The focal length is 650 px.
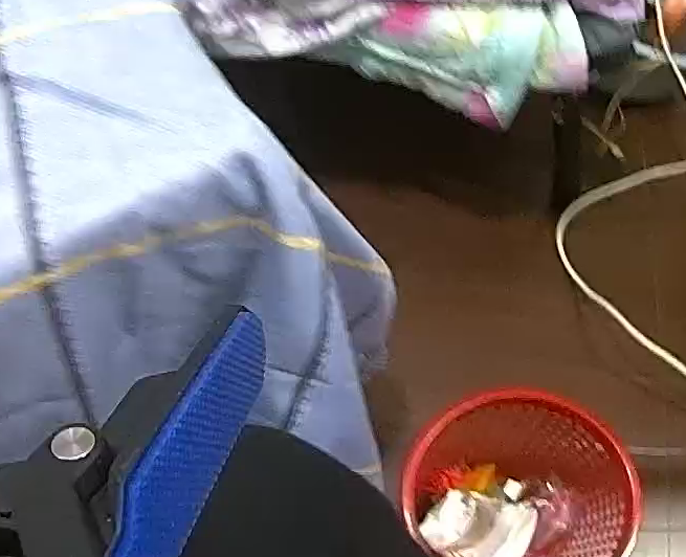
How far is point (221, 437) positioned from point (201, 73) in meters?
0.238

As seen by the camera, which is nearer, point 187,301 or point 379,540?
point 379,540

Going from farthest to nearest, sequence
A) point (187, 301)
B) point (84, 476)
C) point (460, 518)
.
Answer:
point (460, 518)
point (187, 301)
point (84, 476)

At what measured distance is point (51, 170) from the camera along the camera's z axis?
0.871 feet

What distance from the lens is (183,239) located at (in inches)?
11.51

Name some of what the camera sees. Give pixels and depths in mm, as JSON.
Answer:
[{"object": "red bin", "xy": [521, 498], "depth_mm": 573}]

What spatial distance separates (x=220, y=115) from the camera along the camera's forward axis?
288 millimetres

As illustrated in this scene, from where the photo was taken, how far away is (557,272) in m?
0.840

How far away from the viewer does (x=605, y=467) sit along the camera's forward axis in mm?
548

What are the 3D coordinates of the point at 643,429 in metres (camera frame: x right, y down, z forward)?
(0.353, 0.201, 0.722)

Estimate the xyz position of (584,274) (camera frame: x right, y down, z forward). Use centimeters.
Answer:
(32.5, 0.1, 83.6)

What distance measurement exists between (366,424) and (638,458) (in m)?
0.459

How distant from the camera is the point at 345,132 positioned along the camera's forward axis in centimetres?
95.2

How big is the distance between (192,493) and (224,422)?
0.016 m

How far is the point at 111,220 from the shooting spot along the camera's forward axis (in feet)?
0.864

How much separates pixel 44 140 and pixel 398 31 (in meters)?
0.471

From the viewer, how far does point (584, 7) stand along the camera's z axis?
0.623m

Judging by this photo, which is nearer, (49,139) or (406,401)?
(49,139)
